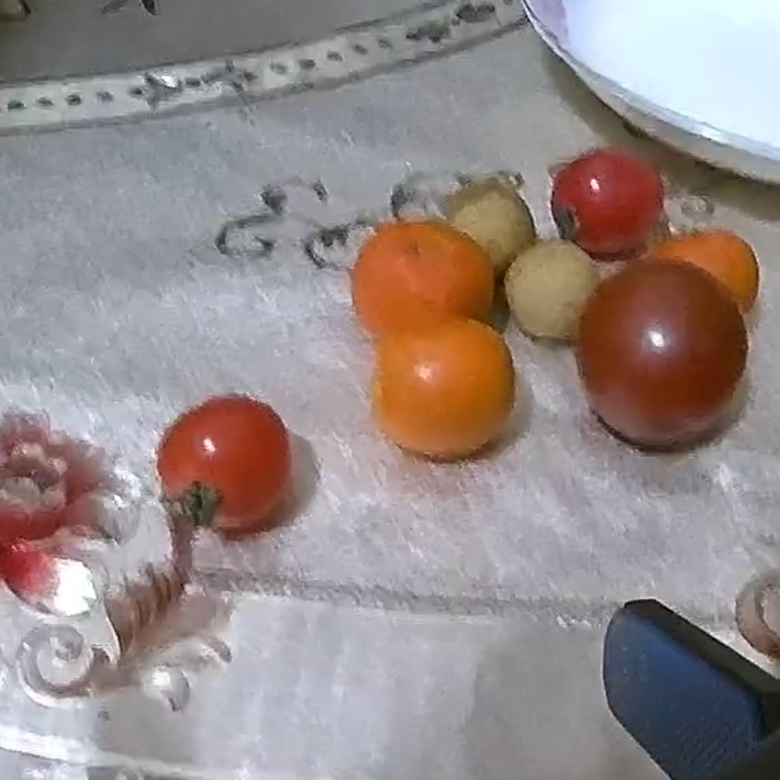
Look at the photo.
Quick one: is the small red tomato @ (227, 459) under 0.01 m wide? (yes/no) No.
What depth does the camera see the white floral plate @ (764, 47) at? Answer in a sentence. The white floral plate @ (764, 47) is at a depth of 0.338 m.
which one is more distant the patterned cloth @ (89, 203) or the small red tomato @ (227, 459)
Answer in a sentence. Comparing the small red tomato @ (227, 459) and the patterned cloth @ (89, 203), the more distant object is the patterned cloth.
